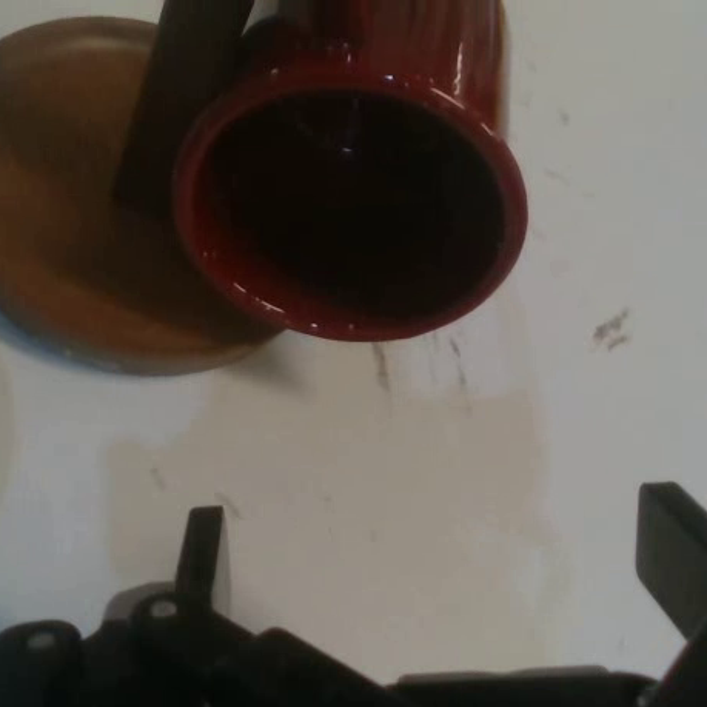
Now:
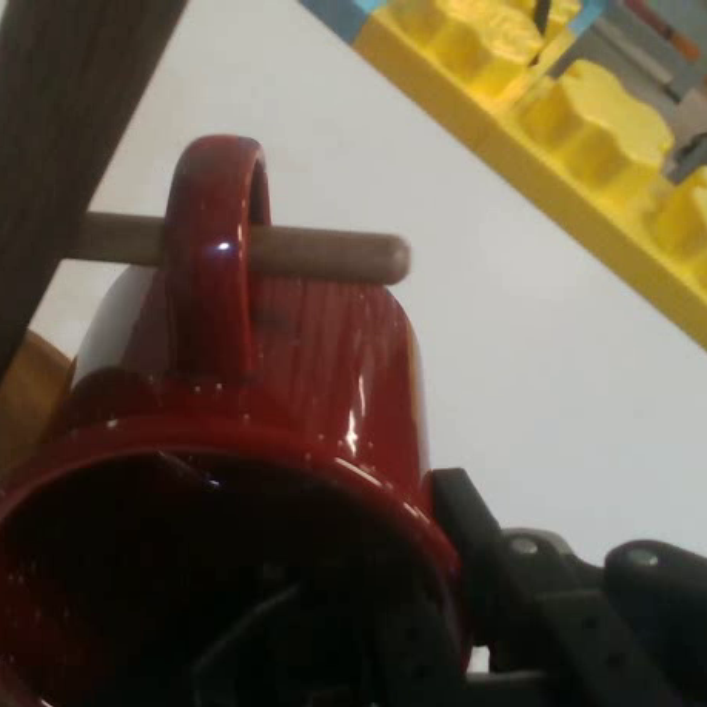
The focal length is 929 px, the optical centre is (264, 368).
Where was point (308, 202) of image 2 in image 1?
out of view
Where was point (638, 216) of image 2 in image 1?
out of view
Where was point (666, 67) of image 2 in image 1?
out of view
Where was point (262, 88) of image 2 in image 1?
out of view
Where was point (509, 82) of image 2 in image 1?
out of view
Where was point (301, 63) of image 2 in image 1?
out of view
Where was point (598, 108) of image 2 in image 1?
out of view
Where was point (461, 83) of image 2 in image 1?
out of view
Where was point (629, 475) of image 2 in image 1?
out of view
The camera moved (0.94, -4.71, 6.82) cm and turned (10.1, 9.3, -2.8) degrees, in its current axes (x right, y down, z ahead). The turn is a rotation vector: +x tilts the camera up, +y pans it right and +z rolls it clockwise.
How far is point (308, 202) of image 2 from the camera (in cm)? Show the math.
Same point in image 1: out of view, so can't triangulate
Estimated depth ≈ 46.6 cm
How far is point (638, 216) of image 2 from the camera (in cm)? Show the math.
Same point in image 1: out of view, so can't triangulate
Estimated depth ≈ 98.2 cm
